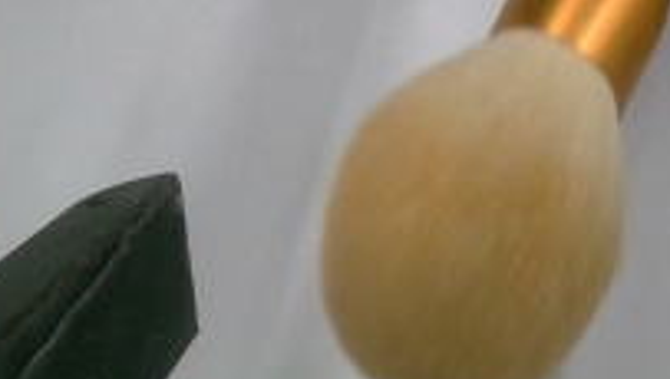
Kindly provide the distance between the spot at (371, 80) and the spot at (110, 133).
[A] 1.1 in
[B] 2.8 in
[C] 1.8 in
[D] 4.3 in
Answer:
B
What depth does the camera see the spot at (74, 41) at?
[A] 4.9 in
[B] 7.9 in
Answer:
B
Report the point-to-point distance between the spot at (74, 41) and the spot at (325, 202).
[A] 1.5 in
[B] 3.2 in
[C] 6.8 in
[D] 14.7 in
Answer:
B
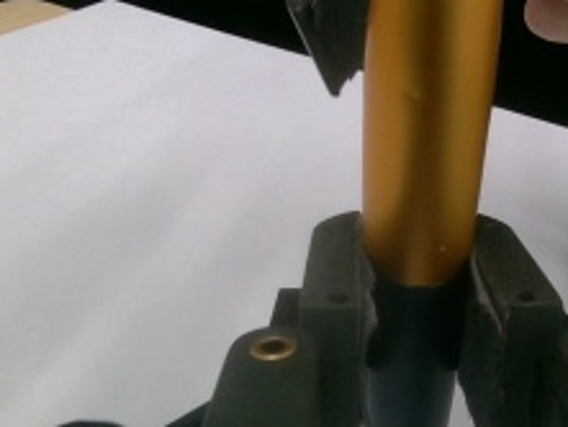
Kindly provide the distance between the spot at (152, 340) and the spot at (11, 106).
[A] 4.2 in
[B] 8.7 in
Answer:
B
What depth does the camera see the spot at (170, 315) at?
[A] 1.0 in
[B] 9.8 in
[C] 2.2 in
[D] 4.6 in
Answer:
B
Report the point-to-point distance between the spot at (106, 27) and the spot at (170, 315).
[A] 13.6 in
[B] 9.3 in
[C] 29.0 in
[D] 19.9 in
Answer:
A
